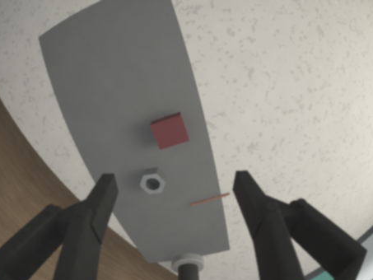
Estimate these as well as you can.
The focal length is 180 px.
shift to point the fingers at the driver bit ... Right by 0.065 m, down by 0.179 m
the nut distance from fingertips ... 0.229 m
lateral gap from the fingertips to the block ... Left by 0.005 m
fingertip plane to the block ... 0.169 m
